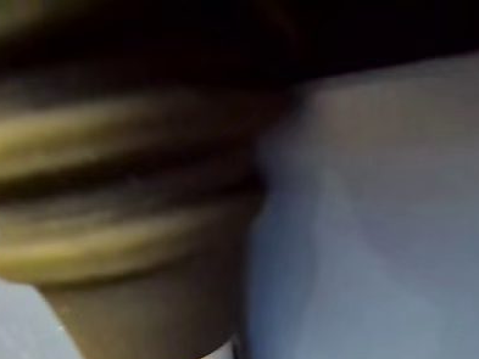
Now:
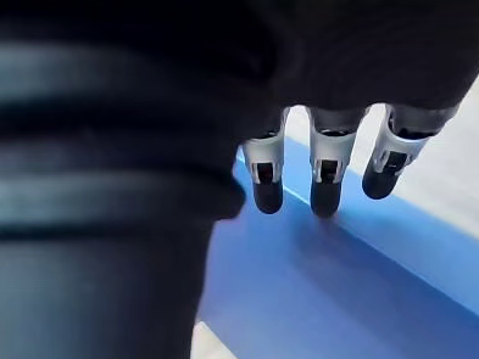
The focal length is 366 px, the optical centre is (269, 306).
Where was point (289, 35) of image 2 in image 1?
on the gripper
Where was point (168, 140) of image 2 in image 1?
on the gripper
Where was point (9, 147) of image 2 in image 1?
on the gripper
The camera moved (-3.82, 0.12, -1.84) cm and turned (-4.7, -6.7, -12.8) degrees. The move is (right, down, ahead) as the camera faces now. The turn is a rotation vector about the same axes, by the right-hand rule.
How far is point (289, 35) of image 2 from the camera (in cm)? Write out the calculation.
In image 1: it moves with the camera, so can't triangulate
Estimated depth ~ 5.3 cm
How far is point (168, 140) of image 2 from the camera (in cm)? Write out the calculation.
In image 1: it moves with the camera, so can't triangulate
Estimated depth ~ 4.9 cm
